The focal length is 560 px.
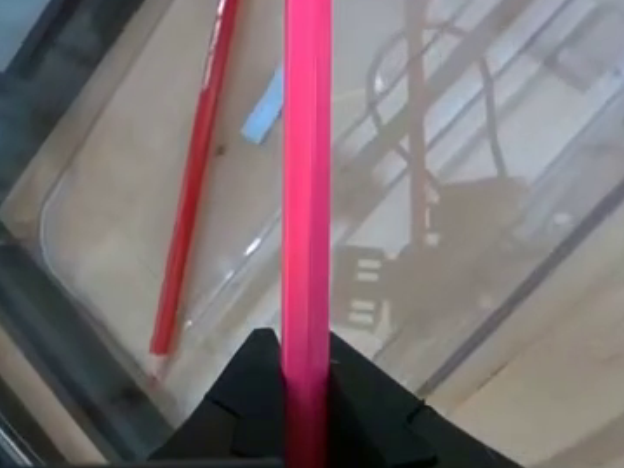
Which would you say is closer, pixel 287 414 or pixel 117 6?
pixel 287 414

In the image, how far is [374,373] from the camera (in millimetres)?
83

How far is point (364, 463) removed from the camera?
6.5cm

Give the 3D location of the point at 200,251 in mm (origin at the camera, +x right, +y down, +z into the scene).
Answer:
(-43, 7, 213)

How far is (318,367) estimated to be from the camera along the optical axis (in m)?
0.083

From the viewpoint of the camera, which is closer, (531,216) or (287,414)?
(287,414)

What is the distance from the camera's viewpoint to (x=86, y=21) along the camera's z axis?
0.215 m

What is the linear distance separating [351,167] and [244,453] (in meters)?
0.151

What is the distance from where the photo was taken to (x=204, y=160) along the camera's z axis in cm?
20.7

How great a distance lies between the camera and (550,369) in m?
0.187

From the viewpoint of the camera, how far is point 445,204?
7.62 inches

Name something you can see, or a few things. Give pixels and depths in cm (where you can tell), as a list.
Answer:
- red crayon (199,155): 20.6 cm
- clear plastic bin (110,319)
- thin bright pink crayon (303,207)

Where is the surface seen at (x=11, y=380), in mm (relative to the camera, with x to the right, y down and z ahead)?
(-126, 61, 220)

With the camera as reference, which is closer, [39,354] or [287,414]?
[287,414]

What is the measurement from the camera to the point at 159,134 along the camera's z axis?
0.217 m

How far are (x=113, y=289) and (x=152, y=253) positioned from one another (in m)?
0.024

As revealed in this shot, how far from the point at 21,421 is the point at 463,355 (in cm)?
17.6

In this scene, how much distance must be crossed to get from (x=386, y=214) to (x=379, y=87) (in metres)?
0.043
